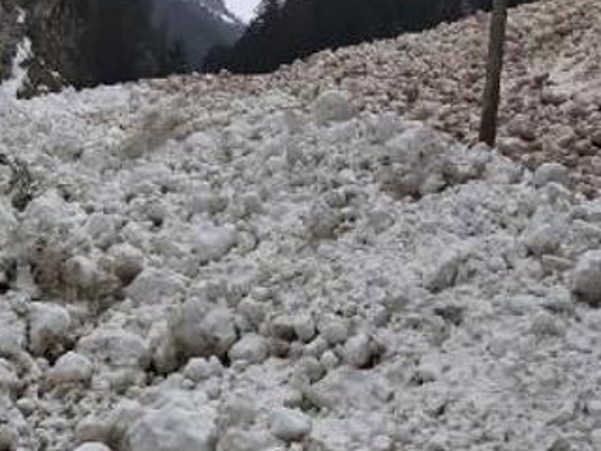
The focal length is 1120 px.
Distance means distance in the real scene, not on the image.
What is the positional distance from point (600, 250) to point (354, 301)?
159cm

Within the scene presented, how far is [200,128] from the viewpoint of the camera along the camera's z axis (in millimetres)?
10240

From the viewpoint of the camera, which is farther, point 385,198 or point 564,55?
point 564,55

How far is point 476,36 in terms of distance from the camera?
538 inches

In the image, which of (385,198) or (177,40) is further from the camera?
(177,40)

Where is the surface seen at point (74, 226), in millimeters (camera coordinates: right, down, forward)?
(-1647, 8, 8158)

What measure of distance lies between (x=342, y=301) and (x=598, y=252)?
1600mm

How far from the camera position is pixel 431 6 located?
5019 centimetres

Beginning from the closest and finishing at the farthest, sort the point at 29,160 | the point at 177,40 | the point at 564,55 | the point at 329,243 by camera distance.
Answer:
the point at 329,243 → the point at 29,160 → the point at 564,55 → the point at 177,40

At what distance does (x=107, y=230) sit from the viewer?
8.17 metres

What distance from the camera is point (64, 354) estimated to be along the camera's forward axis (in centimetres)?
693

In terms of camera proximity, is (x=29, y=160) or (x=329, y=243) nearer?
(x=329, y=243)

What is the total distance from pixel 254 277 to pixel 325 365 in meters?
1.23

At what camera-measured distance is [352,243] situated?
7.77m

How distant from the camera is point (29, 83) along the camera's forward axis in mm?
46326

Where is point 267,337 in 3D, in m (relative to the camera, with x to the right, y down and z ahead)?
(-0.20, 0.67, 6.74)

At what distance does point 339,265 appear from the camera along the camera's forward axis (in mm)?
7484

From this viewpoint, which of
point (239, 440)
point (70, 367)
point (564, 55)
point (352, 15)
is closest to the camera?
point (239, 440)

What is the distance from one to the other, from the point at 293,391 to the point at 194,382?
2.13ft

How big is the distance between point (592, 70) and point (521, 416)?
234 inches

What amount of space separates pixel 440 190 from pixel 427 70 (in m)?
3.87

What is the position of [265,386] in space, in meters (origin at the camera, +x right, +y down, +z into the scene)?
(-0.20, 0.90, 6.27)

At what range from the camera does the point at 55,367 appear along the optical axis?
664cm
